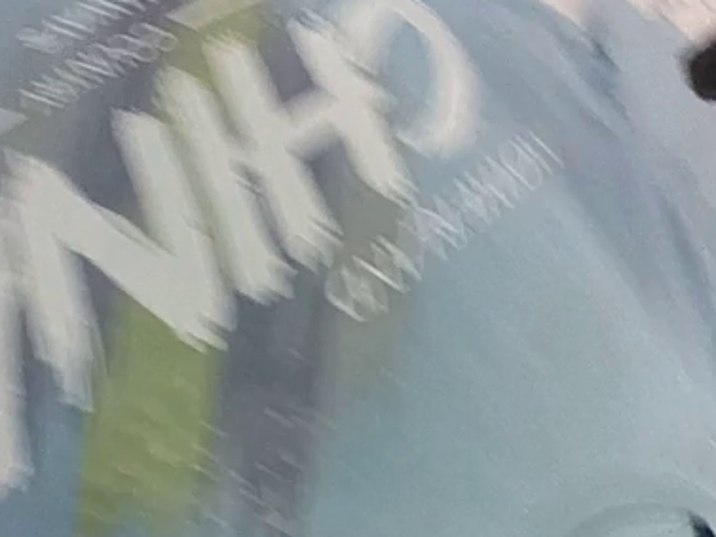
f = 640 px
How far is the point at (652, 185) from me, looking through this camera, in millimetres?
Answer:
Its depth is about 342 millimeters.
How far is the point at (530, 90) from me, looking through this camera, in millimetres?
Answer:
Its depth is about 337 millimeters.
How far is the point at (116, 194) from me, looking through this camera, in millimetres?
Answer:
Its depth is about 248 millimeters.
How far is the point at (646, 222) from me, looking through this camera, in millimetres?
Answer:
Its depth is about 329 millimeters.
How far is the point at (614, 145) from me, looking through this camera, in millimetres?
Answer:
Its depth is about 342 millimeters.
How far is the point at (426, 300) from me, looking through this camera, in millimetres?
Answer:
Its depth is about 273 millimeters.
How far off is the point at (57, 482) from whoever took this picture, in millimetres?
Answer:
Its depth is about 204 millimeters.
